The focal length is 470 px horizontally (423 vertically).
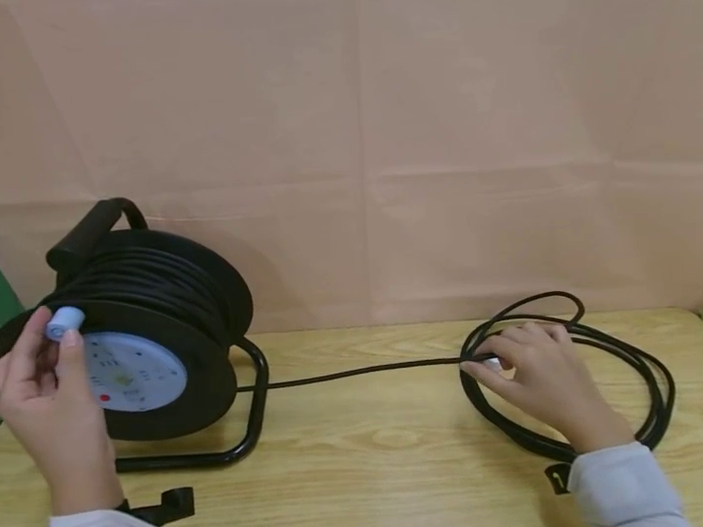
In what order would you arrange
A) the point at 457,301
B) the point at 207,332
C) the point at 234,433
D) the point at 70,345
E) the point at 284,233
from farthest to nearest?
1. the point at 457,301
2. the point at 284,233
3. the point at 234,433
4. the point at 207,332
5. the point at 70,345

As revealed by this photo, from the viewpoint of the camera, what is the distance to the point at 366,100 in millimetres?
510

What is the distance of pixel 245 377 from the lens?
0.633 metres

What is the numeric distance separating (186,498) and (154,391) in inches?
5.06

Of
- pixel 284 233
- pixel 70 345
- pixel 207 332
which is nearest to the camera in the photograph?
pixel 70 345

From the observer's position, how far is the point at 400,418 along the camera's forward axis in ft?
1.908

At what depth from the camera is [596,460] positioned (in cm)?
38.4

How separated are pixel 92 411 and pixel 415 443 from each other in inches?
13.93

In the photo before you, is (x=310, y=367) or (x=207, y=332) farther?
(x=310, y=367)

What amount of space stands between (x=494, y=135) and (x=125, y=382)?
50.0 centimetres

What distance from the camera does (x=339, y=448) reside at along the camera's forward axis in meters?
0.550

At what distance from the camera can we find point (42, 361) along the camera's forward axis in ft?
1.293

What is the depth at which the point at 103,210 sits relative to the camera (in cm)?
44.6

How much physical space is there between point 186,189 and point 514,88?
1.303 feet

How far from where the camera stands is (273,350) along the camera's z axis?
0.687m

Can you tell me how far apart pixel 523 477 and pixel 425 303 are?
1.011 feet

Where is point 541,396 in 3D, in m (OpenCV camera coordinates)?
(0.174, 0.134, 0.423)

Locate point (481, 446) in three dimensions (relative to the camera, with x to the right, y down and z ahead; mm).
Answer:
(153, 237, 542)

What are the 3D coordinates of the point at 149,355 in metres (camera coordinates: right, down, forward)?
(-0.195, 0.098, 0.448)

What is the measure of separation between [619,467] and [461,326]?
34.8 centimetres

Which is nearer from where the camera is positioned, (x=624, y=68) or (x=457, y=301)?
(x=624, y=68)

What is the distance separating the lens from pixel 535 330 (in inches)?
18.86

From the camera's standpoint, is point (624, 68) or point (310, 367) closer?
point (624, 68)
